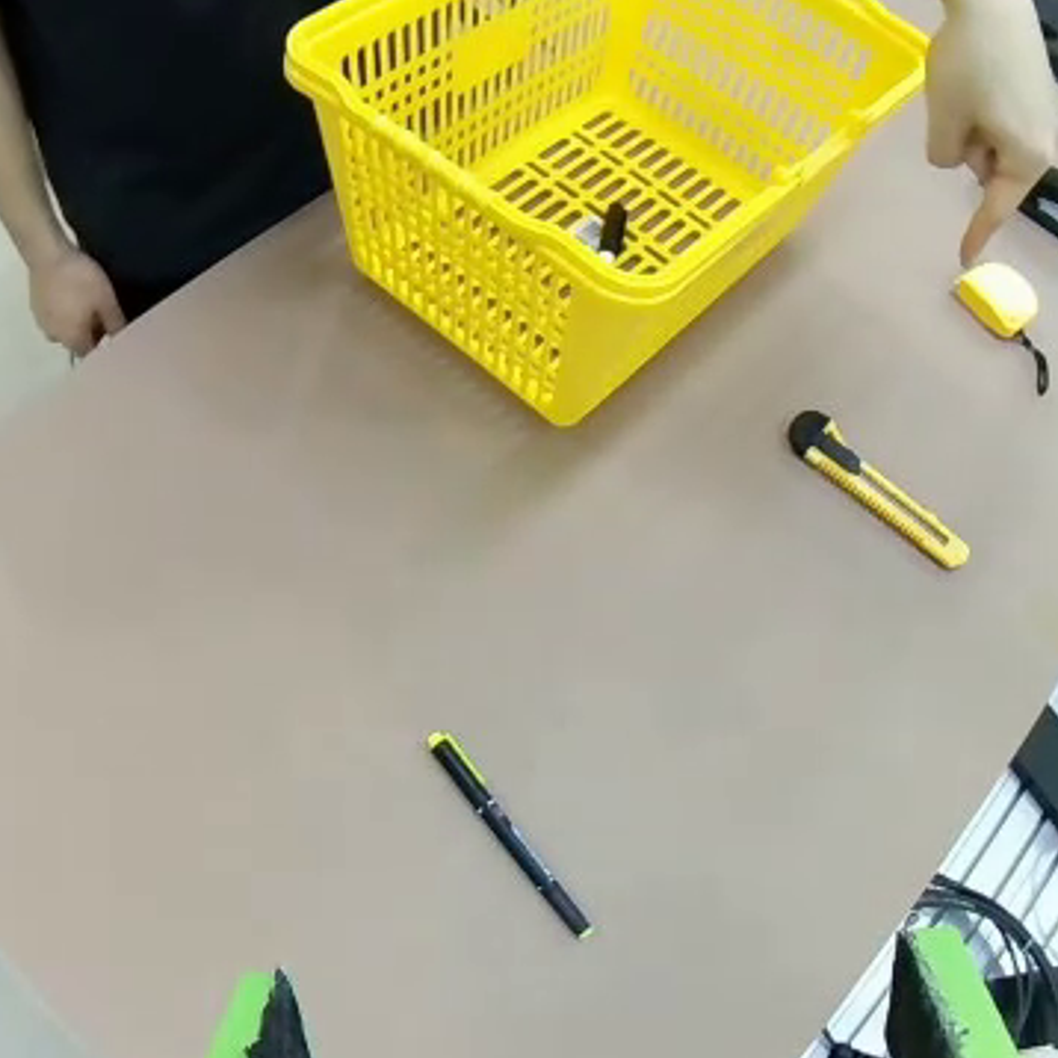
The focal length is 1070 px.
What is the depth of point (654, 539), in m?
0.637
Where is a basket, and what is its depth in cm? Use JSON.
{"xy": [690, 75], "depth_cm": 71.1}
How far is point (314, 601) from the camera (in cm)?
59.0
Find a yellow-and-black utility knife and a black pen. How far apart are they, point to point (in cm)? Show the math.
Yellow-and-black utility knife: at (814, 435), depth ≈ 67.1 cm
Black pen: at (447, 752), depth ≈ 56.2 cm
Offset across the image ≈ 29.8 cm
Depth offset = 67.1 − 56.2 = 10.9 cm
Total distance = √(offset across the image² + depth offset²) = √(29.8² + 10.9²) = 31.7 cm
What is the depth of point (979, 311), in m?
0.748
